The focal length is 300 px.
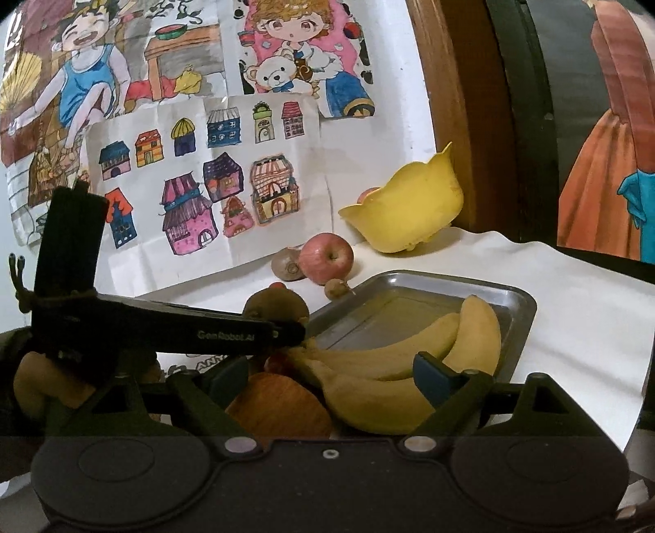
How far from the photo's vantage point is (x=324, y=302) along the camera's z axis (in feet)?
1.232

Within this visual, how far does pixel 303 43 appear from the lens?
41.3 centimetres

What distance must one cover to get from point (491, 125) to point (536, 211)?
0.253 metres

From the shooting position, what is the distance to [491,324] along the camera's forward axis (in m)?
0.206

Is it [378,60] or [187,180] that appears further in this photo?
[378,60]

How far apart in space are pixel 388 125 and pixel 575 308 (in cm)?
47.7

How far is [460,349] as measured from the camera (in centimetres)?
19.7

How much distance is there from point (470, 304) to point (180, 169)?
0.399 m

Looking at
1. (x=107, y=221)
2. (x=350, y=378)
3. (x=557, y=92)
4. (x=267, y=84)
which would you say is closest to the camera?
(x=350, y=378)

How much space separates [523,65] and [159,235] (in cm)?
81.6

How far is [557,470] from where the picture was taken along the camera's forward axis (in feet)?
0.125

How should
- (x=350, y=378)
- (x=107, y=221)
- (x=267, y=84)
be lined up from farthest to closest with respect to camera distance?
1. (x=267, y=84)
2. (x=107, y=221)
3. (x=350, y=378)

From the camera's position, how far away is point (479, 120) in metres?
0.486

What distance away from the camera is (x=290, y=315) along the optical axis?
0.241 m

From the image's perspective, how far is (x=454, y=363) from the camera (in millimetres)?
190

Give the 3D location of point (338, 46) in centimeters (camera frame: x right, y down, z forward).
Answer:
(1.5, -43.5, 44.5)

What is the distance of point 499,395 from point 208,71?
50.2 centimetres

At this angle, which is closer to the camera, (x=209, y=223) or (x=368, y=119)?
(x=209, y=223)

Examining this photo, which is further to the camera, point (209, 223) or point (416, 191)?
point (209, 223)

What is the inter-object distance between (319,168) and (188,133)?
226 mm

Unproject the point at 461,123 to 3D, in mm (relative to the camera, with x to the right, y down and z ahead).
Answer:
(242, -294, 475)

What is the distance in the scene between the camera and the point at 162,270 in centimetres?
39.5

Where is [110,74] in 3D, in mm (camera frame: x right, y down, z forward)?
(-313, -296, 273)
